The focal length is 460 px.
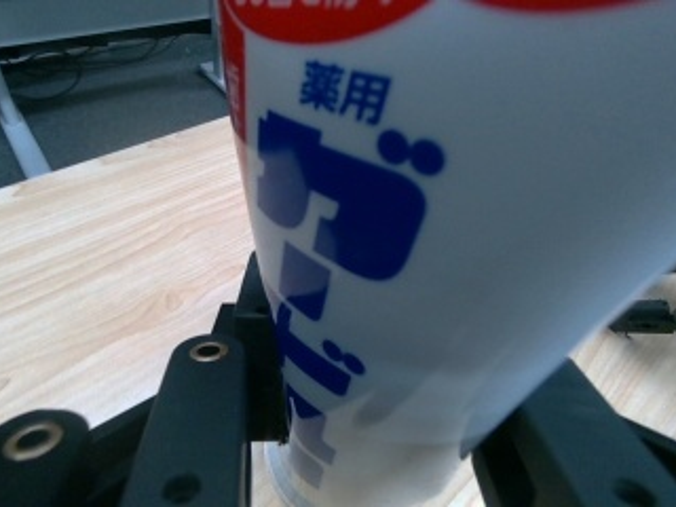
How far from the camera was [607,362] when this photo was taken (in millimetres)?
334

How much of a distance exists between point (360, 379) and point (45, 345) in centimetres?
27.6

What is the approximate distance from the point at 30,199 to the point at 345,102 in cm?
38.9

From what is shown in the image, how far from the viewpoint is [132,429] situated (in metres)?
0.066

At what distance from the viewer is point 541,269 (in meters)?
0.045

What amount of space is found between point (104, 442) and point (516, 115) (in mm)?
65

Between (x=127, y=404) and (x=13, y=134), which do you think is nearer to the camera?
(x=127, y=404)

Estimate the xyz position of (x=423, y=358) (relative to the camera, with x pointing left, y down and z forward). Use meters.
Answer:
(-0.010, 0.013, 0.057)

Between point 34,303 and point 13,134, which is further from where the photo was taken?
point 13,134

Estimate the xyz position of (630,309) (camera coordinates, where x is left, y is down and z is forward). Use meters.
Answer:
(-0.202, 0.039, 0.335)

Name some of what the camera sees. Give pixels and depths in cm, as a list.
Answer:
- white tube (484, 212): 4.2 cm

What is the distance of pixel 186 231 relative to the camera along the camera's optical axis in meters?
0.350

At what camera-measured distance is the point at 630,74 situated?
0.034 meters

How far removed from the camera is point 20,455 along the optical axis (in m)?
0.053

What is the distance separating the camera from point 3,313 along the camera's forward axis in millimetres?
275

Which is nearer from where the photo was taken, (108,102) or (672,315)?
(672,315)

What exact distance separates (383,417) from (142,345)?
25.1cm

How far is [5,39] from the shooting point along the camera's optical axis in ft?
3.896
